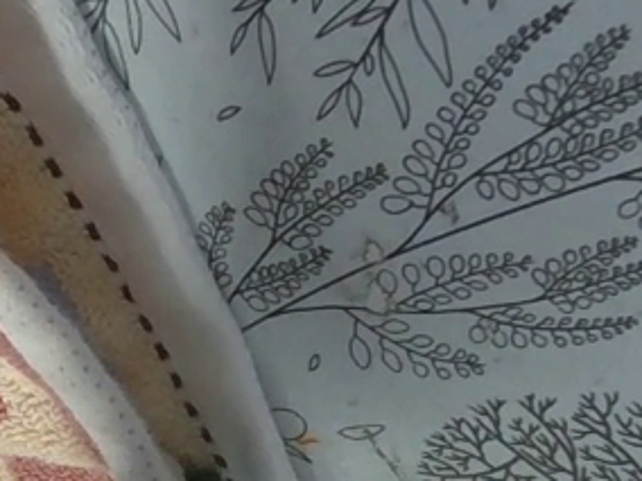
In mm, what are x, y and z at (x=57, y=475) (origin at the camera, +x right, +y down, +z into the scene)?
(-42, 37, 148)

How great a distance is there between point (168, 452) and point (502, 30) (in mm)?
73

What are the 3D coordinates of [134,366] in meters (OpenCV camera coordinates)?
(-0.026, 0.018, 0.134)

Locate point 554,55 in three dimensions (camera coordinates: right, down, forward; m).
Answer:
(0.022, -0.017, 0.102)

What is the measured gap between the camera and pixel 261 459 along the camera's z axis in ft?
0.448

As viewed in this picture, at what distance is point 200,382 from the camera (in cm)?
13.3

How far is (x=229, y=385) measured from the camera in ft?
0.433

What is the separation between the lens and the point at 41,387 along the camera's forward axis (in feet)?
0.453

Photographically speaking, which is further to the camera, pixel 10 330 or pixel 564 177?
pixel 10 330

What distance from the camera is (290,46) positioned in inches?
4.32

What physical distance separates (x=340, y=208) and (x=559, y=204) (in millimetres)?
24

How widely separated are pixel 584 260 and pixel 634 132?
0.015 meters

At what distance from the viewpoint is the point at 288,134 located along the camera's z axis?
0.115 m

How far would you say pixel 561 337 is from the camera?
116 millimetres

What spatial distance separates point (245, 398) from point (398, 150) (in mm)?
42

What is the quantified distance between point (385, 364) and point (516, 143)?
3.4 centimetres

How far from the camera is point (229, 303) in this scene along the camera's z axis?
129 mm

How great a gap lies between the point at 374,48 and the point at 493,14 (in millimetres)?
12

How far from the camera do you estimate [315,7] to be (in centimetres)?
10.7

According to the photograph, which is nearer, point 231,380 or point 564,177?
point 564,177
